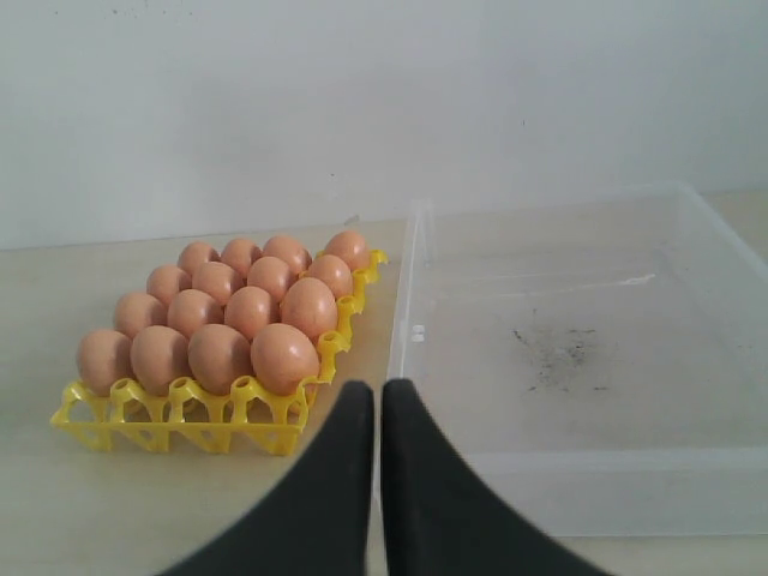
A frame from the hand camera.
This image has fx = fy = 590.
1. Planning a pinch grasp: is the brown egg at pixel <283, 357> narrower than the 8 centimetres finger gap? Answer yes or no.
Yes
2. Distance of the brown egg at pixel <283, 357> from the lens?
Roughly 39.8 centimetres
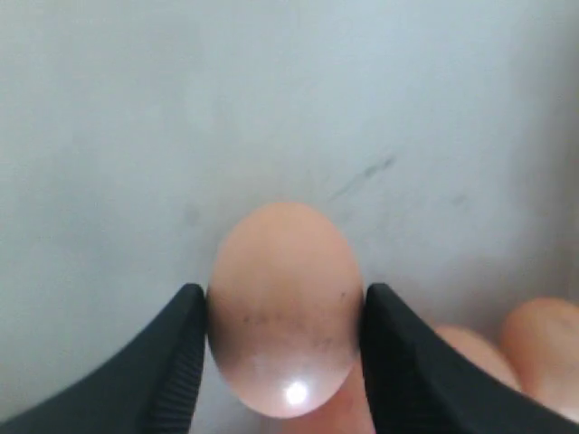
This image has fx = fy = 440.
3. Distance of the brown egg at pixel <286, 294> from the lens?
Roughly 10.1 centimetres
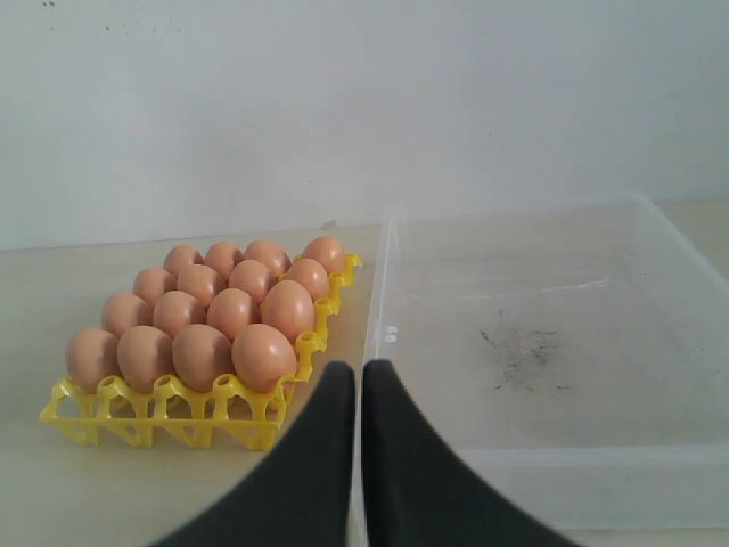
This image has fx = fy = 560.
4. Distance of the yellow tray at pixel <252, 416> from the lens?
Roughly 41.7 centimetres
